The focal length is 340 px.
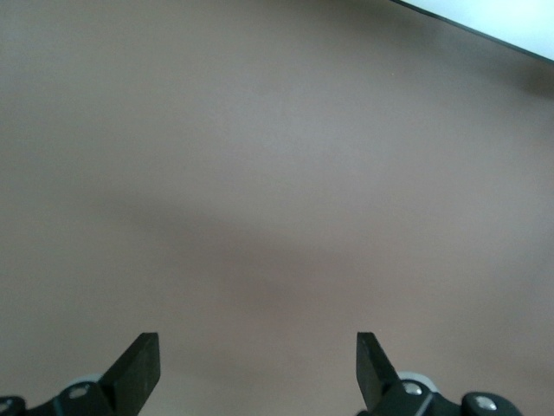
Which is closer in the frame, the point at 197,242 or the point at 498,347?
the point at 197,242

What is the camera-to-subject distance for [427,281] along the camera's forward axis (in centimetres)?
59.4

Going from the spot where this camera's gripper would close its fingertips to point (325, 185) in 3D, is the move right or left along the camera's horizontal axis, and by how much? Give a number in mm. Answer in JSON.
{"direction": "right", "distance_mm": 86}

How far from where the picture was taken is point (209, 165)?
0.553 meters

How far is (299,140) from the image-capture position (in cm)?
55.4

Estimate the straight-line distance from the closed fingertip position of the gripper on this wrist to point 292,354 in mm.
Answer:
478

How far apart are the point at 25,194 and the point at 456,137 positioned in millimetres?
724

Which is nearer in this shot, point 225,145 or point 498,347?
point 225,145

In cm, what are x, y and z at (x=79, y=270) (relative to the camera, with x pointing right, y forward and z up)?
(-34.2, 56.7, -10.0)

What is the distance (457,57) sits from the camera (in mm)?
547

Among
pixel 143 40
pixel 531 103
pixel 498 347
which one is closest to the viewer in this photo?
pixel 143 40

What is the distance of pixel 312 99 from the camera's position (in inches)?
21.49

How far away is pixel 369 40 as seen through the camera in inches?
21.17

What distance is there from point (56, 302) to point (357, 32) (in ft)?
2.218

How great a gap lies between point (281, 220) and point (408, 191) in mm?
221

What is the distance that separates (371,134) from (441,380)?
0.470m

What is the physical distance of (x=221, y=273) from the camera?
0.577 metres

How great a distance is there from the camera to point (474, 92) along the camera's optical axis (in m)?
0.555

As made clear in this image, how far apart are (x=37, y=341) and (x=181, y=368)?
0.828ft

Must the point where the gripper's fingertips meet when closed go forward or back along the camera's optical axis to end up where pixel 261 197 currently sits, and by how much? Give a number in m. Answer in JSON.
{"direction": "forward", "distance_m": 0.399}

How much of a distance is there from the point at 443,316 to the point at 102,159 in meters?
0.650

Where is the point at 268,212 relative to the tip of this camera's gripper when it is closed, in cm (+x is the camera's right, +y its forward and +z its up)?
(-0.8, 40.3, 6.1)

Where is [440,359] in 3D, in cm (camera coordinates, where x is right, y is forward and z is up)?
(29.6, 61.3, -27.2)

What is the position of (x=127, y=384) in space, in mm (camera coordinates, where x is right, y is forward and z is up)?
(-55, 120, -62)

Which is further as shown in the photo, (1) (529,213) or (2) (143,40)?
(1) (529,213)

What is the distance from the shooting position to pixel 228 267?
0.576 metres

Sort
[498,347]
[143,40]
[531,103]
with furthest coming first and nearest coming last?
[498,347] > [531,103] > [143,40]
